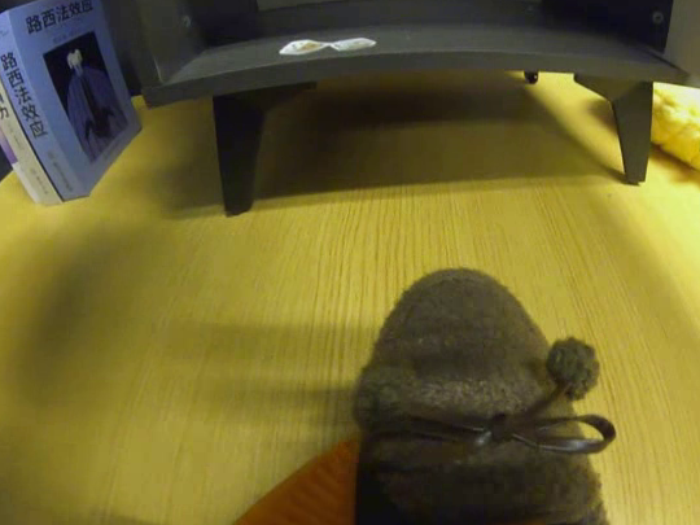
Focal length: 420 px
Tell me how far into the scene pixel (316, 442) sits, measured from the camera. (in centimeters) 18.0 centimetres
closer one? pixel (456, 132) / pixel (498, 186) pixel (498, 186)
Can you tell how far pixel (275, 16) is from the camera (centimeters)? 35.1 centimetres
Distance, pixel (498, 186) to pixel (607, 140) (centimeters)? 15.9 centimetres
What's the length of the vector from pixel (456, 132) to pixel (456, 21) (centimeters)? 12.2 centimetres
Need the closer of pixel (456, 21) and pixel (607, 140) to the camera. pixel (456, 21)
